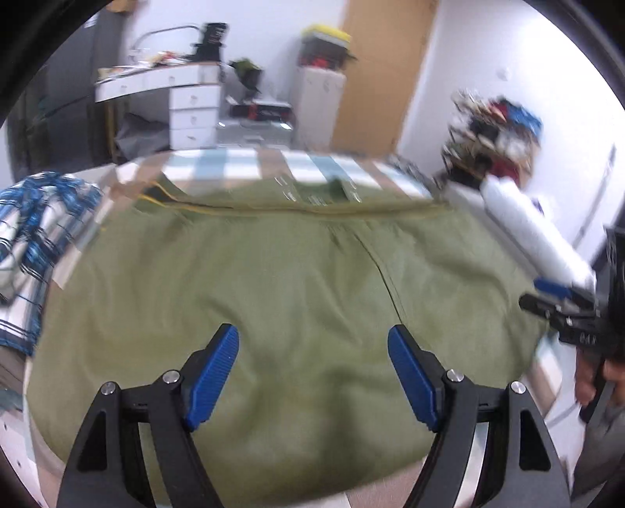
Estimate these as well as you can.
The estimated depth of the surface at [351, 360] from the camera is 0.160 m.
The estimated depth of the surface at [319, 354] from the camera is 0.158 m.
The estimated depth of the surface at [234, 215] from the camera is 0.236 m.
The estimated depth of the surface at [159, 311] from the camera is 0.145 m.
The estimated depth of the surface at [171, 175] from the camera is 0.350 m.
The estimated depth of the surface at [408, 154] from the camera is 2.137 m.
